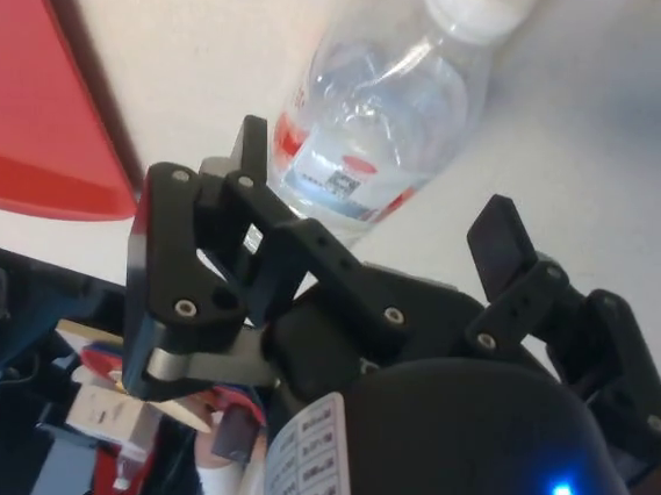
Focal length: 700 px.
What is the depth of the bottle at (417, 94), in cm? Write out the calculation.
Actual span ≈ 6.3 cm
Opposite edges: (320, 41), (474, 126)
Span in pixels = sqrt((474 - 320)^2 + (126 - 41)^2) = 176 px
Depth = focal length * actual span / span in pixels = 700 * 6.3 / 176 = 25.1 cm
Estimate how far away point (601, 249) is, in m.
0.376
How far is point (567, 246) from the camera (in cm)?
38.4
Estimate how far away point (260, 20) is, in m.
0.298
